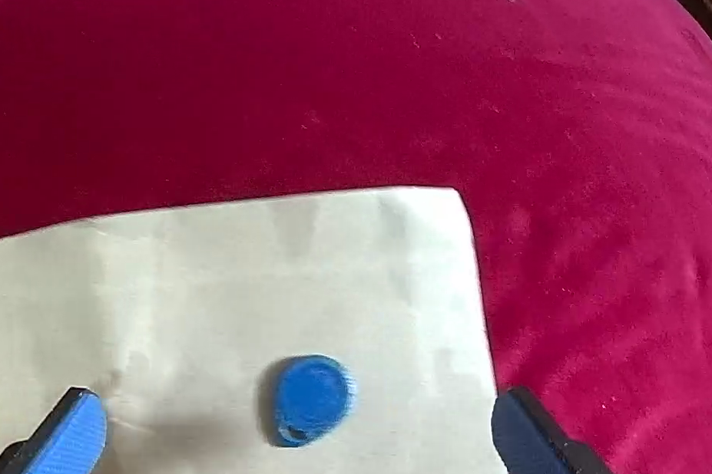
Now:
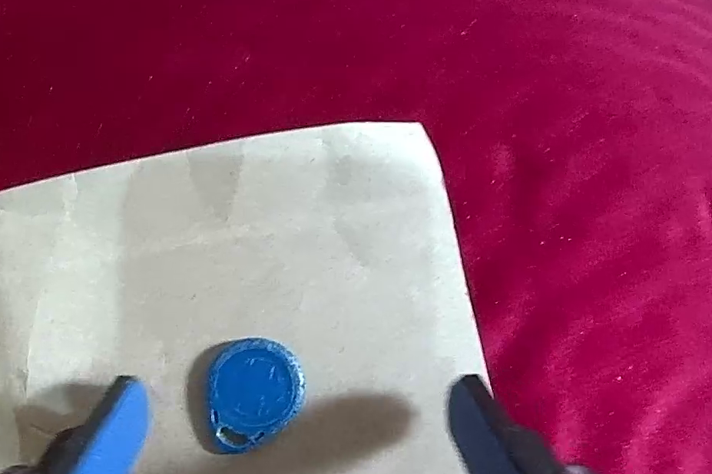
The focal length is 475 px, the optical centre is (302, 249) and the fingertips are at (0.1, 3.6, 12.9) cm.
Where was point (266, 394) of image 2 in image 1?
[324, 400]
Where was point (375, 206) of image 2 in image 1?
[418, 257]
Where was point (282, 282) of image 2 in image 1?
[341, 311]
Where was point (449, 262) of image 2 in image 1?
[473, 305]
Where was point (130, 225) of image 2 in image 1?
[218, 256]
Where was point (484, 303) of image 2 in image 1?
[497, 339]
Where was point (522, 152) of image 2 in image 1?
[538, 215]
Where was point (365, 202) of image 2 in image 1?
[410, 253]
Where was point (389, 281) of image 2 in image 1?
[425, 316]
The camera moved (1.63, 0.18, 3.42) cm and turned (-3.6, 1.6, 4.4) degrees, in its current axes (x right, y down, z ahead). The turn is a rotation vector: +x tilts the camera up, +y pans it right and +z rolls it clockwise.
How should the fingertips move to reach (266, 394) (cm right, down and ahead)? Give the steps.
Match in image 1: (324, 400)
Lens distortion: small
With the camera's turn undone = (324, 400) rotated by (3.6, -1.6, -4.4) degrees = (321, 366)
Parallax in x = 321 - 266 = 55 px
Pixels from centre = 321 - 302 = 19 px
Depth = (focal length * move right - pixels from centre * move ahead) / parallax = (475 * 1.63 - 19 * 3.42) / 55 = (774.25 - 64.98) / 55 = 709.27 / 55 = 12.9 cm
Right of the camera: about -1.0 cm
Down from the camera: about 4.1 cm
Offset = (right, down, depth) - fingertips = (-1.0, 4.1, 12.9) - (0.1, 3.6, 12.9) = (-1.1, 0.5, 0.0) cm
Between the fingers? yes
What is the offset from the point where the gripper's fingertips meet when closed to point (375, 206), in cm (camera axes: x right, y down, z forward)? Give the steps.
Match in image 1: (418, 257)
Lens distortion: too large to triangulate
Depth by eye: about 14.6 cm
Right of the camera = (x - centre x) * depth / focal length = (375 - 302) * 14.6 / 475 = 2.2 cm
Down from the camera = (y - centre y) * depth / focal length = (206 - 249) * 14.6 / 475 = -1.3 cm
Offset = (right, down, depth) - fingertips = (2.2, -1.3, 14.6) - (0.1, 3.6, 12.9) = (2.1, -4.9, 1.7) cm
Between the fingers? no
